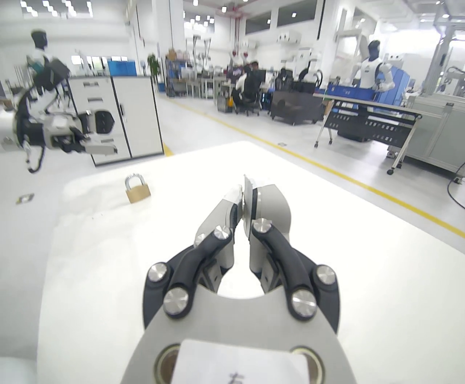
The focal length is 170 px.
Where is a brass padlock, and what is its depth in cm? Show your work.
Pixel: (136, 194)
Edge pixels: (126, 191), (145, 183)
Apparent span = √((145 - 126)² + (191 - 183)²) = 21 px
Physical span ≈ 4.3 cm
Depth = focal length · physical span / apparent span = 170 · 4.3 / 21 = 34.8 cm
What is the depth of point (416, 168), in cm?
216.7
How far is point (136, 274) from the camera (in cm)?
23.5
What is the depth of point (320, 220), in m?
0.34
